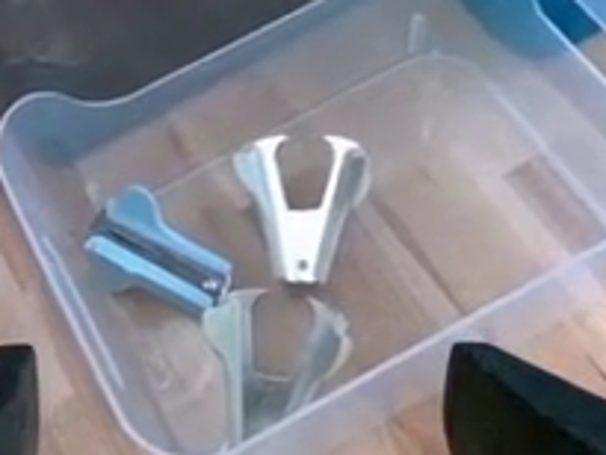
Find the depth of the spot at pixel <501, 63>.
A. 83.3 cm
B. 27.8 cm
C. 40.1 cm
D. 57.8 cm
C. 40.1 cm
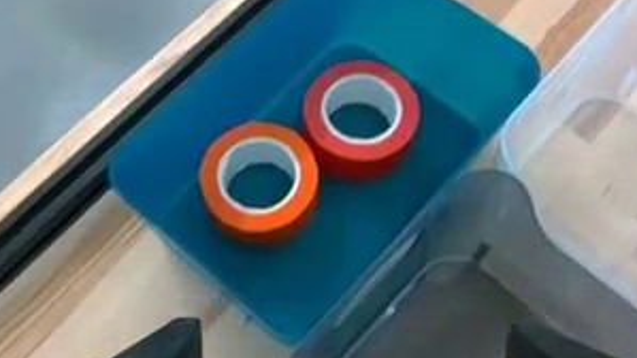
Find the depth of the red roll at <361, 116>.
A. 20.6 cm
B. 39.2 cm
B. 39.2 cm
